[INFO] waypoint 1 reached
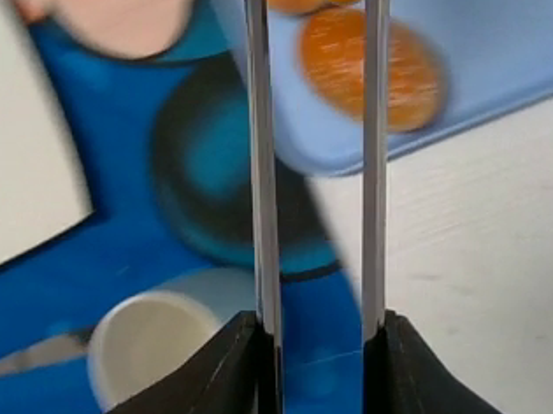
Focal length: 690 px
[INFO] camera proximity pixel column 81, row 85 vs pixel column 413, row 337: pixel column 413, row 337
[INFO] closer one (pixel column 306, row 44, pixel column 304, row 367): pixel column 306, row 44
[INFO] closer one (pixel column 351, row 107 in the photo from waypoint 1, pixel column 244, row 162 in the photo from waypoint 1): pixel column 351, row 107 in the photo from waypoint 1
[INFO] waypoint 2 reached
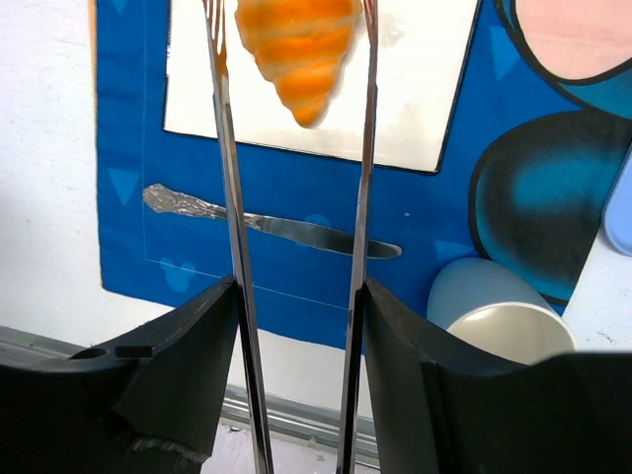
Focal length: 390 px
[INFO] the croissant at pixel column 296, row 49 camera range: 24.3 centimetres
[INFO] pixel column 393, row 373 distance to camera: 8.8 centimetres
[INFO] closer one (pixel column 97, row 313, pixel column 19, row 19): pixel column 19, row 19
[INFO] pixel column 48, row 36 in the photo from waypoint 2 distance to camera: 31.3 centimetres
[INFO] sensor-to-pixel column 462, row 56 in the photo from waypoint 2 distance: 25.8 centimetres
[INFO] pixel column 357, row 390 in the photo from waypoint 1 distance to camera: 42.4 centimetres
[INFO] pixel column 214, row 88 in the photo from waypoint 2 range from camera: 28.9 centimetres
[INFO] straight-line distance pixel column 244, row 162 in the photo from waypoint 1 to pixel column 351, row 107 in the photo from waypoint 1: 8.9 centimetres
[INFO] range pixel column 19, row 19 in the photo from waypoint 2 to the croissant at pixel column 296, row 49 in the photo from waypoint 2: 24.8 centimetres
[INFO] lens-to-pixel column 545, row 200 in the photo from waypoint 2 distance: 29.1 centimetres
